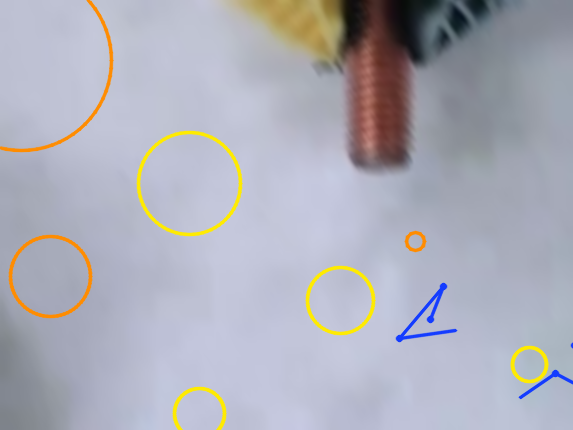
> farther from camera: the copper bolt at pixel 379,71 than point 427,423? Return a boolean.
False
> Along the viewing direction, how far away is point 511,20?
5.0in.
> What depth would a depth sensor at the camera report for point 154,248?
5.7in.
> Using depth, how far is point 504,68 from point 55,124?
3.1in.
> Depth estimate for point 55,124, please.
5.7in.
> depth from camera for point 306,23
4.4in.
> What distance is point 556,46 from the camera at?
5.0in.
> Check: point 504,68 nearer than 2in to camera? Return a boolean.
False
